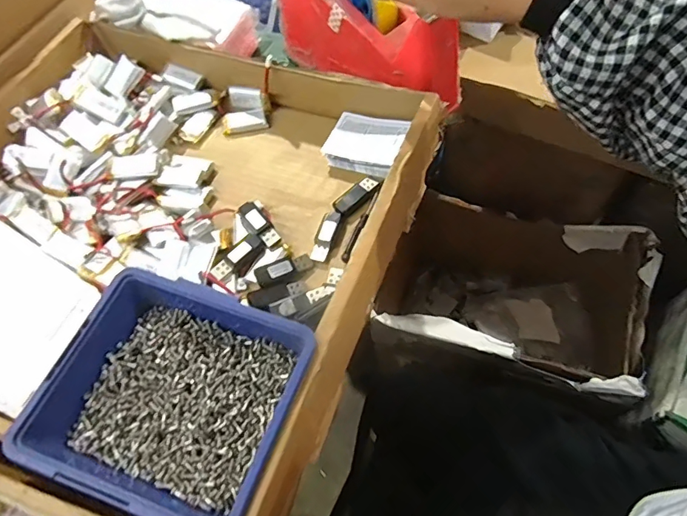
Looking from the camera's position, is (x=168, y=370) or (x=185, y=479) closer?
(x=185, y=479)

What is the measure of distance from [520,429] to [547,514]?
4.39 inches

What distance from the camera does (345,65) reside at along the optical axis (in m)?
0.439

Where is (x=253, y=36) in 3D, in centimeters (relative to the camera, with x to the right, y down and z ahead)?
(-9.6, -24.3, 51.4)

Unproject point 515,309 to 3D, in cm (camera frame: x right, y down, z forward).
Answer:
(34.9, 10.3, 90.2)

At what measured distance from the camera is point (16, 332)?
0.355 meters

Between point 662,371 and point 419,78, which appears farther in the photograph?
point 662,371

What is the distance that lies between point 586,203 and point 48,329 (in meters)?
0.788

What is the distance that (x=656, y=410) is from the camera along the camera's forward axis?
0.679m

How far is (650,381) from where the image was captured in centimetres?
75.7

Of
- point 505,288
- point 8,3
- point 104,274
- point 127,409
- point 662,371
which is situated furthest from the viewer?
point 505,288

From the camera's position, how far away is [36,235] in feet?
1.321

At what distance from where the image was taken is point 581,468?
413 mm

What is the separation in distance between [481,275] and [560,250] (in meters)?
0.240

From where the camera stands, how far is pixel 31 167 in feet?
1.359

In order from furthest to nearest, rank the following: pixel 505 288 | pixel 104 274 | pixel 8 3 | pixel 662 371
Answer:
pixel 505 288 > pixel 662 371 > pixel 8 3 > pixel 104 274

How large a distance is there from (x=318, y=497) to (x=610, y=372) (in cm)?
62.9

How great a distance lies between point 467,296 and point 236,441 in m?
0.816

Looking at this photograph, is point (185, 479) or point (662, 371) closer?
point (185, 479)

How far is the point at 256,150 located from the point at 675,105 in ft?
1.093

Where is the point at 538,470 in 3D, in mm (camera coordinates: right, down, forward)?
(186, 201, 422)

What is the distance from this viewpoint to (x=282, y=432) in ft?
0.867

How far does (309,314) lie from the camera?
332mm
